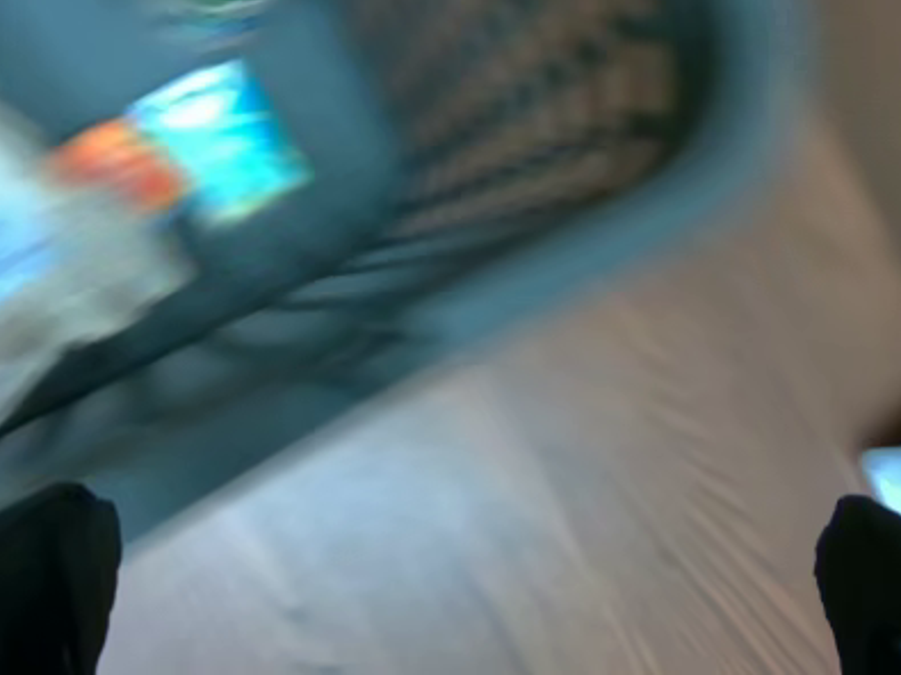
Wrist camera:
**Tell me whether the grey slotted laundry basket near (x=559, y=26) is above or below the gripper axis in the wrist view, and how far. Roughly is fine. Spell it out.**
Up three centimetres.

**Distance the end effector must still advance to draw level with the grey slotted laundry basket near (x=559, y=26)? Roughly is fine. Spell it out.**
Twenty-two centimetres.

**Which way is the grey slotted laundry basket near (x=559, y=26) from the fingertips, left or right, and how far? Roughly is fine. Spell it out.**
Right four centimetres.

